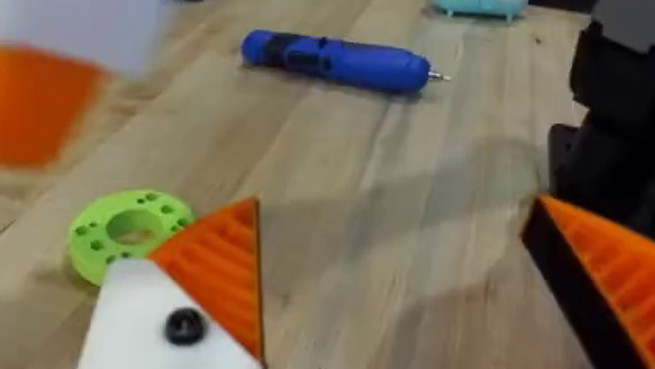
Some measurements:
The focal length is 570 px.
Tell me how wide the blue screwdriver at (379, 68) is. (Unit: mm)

42

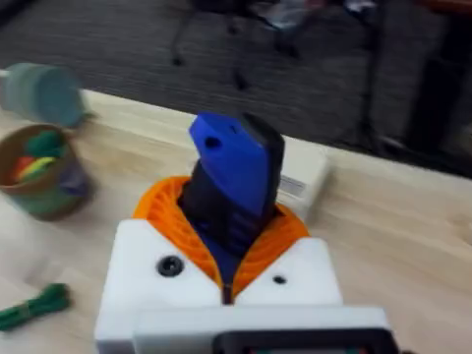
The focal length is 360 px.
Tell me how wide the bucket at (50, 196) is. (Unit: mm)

115

